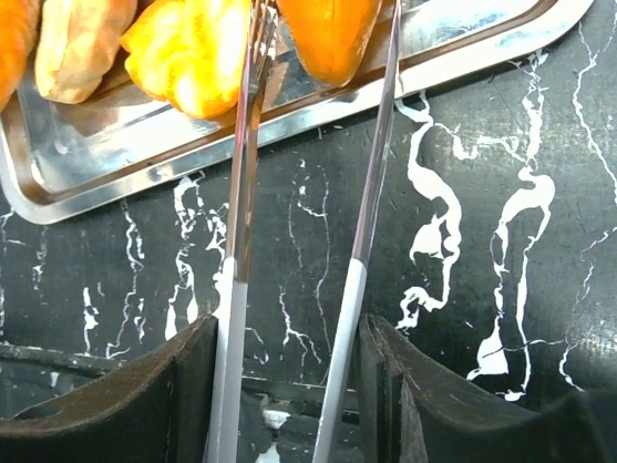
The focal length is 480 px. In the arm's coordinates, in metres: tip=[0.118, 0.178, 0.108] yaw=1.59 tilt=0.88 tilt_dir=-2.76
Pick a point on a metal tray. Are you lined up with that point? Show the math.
Metal tray: pixel (83, 154)
Where the gripper would land if it went straight down: (370, 291)
Offset right in the image ≈ -0.182 m
Offset up in the image ≈ 0.078 m
Image right, in the arm's axes = (cos(yaw), sin(yaw)) = (cos(1.59), sin(1.59)) = (-0.019, 1.000)
Image up, in the arm's axes = (-sin(yaw), cos(yaw)) = (-1.000, -0.019)
Move = offset right · image right + offset up · image up = -0.182 · (-0.019, 1.000) + 0.078 · (-1.000, -0.019) = (-0.075, -0.183) m
Target = tip + move = (0.118, 0.178) + (-0.075, -0.183) = (0.043, -0.005) m
Length of the move = √((-0.075)² + (-0.183)²) = 0.198 m
Lined up (within 0.02 m)? 0.198 ≥ 0.02, so no
